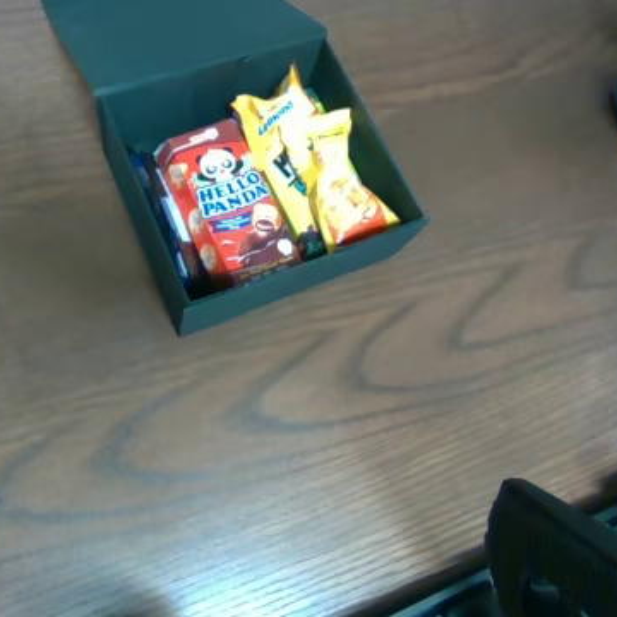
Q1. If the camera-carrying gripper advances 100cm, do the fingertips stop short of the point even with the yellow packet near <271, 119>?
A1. No.

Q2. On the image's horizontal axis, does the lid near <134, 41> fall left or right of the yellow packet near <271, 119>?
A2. left

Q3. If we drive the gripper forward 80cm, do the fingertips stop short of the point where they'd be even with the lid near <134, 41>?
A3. No.

